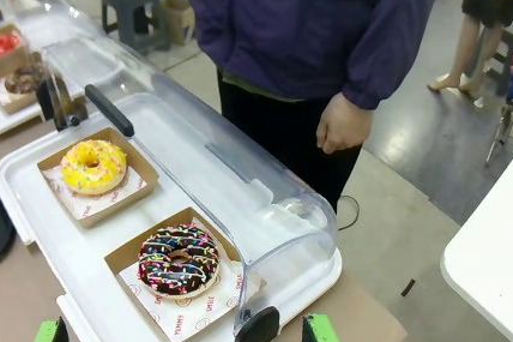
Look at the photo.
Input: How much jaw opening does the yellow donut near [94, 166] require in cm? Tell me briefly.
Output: I'd estimate 9.3 centimetres.
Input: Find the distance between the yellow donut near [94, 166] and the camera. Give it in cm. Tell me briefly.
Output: It's about 61.2 centimetres away.
